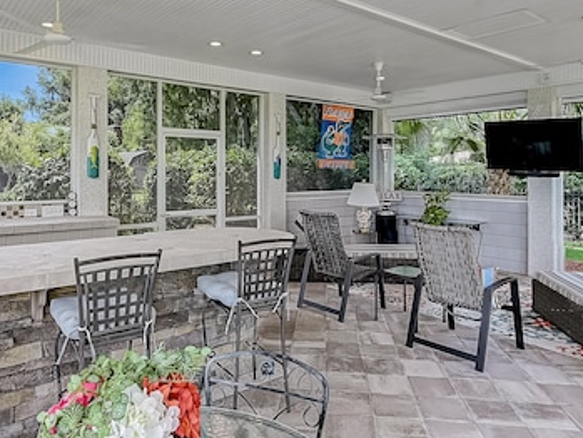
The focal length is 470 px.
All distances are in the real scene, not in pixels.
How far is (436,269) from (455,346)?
25.7 inches

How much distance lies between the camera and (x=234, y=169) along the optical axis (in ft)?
22.1

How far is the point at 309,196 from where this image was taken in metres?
7.67

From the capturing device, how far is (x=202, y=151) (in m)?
6.39

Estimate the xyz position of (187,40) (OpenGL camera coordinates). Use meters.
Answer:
(-1.15, 1.97, -5.04)

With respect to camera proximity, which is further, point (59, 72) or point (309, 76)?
point (309, 76)

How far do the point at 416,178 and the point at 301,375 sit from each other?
18.6ft

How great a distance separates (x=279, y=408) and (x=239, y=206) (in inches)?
163

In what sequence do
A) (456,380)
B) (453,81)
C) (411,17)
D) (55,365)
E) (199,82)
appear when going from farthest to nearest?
(453,81) → (199,82) → (411,17) → (456,380) → (55,365)

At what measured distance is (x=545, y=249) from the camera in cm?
665

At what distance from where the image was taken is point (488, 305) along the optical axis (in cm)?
369

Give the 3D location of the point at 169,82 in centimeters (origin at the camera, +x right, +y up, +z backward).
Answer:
(-159, 178, -596)

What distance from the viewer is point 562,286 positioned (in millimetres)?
4392

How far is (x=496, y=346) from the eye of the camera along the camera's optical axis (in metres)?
4.13

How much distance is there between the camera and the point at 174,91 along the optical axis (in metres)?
6.04

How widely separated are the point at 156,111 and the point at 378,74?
9.65 feet

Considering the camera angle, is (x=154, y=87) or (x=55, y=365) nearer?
(x=55, y=365)

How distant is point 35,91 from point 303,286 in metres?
3.55

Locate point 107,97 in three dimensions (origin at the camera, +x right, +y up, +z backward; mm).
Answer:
(-2159, 1430, -5370)

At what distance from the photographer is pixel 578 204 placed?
673 cm

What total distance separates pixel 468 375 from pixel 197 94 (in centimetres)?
469

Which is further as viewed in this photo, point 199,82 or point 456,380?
point 199,82

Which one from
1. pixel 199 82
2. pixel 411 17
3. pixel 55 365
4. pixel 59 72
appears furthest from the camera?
pixel 199 82
